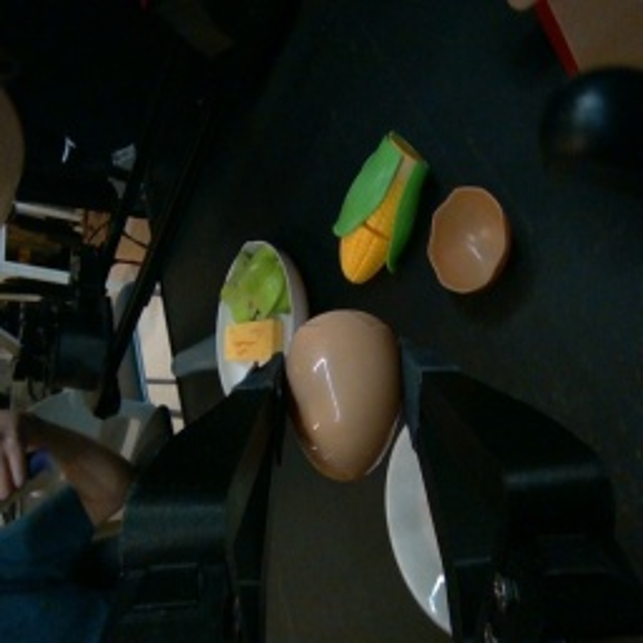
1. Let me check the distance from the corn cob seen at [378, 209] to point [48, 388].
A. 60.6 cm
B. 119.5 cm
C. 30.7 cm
A. 60.6 cm
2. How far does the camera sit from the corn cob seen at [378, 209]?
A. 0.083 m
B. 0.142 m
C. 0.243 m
C. 0.243 m
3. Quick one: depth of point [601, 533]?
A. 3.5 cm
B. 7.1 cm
B. 7.1 cm
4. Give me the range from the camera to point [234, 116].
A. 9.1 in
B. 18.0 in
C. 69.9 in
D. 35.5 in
B. 18.0 in
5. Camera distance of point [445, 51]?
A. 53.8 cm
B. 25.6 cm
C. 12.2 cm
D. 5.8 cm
B. 25.6 cm
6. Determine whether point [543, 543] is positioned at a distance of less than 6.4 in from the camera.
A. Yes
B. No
A. Yes
